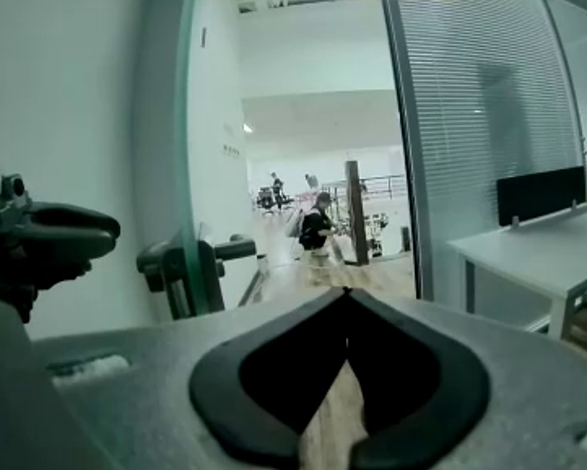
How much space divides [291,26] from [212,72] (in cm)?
143.1

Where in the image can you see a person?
(311, 225)

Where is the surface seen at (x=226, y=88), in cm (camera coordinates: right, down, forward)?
(-70.4, -135.1, 210.1)

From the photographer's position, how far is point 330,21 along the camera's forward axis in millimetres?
2195

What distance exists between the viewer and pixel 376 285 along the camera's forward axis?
2422 mm

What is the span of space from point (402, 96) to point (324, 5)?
2.557 meters

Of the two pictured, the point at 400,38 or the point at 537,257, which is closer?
the point at 537,257

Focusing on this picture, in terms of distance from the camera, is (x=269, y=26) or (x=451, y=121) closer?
(x=451, y=121)

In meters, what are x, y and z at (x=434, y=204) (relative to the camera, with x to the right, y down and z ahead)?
(0.595, -0.108, 0.928)

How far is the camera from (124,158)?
2.935 ft

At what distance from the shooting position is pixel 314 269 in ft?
10.442

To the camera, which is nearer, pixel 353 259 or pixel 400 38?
pixel 400 38

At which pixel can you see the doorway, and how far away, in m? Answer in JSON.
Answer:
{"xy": [301, 124], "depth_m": 3.006}

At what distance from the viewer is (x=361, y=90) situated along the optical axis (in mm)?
2368

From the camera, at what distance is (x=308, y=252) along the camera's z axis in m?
3.541

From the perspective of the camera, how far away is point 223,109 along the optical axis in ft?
6.687

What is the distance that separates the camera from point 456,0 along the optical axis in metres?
0.688

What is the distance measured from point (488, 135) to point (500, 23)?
28.24 inches

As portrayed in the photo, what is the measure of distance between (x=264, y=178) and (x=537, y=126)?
2.945 meters
